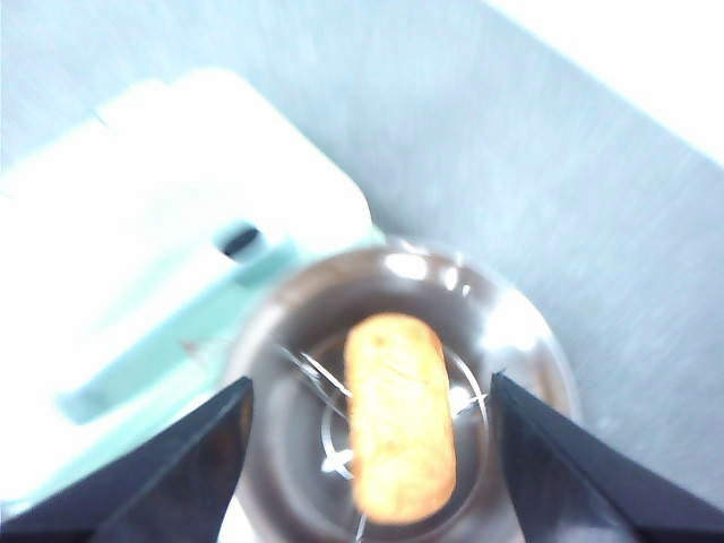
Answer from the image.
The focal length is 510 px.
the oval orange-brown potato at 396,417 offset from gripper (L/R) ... right: 1.0cm
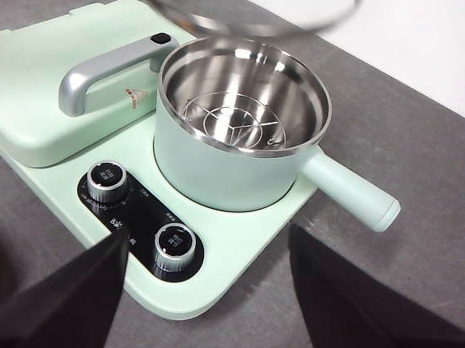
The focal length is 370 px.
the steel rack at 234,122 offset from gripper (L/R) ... right: 2.7cm
